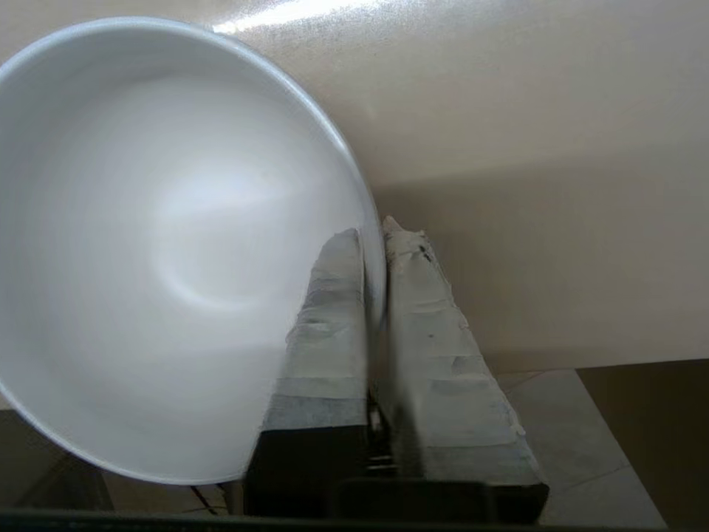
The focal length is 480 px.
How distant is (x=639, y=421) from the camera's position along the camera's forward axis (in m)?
0.54

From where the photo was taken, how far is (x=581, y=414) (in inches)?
47.60

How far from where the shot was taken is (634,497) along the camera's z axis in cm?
128.0

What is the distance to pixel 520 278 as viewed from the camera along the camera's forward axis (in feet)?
0.62

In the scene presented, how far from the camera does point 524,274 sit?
18.8 centimetres

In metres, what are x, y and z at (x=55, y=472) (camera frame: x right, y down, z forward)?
(-0.837, 0.578, 1.296)

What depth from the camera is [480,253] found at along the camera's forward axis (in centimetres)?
18.7

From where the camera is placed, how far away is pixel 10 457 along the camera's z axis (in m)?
1.18

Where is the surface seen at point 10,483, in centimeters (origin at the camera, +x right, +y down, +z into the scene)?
(-87.2, 55.1, 116.7)

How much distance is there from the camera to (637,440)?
56.4cm

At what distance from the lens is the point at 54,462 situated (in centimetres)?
130.0
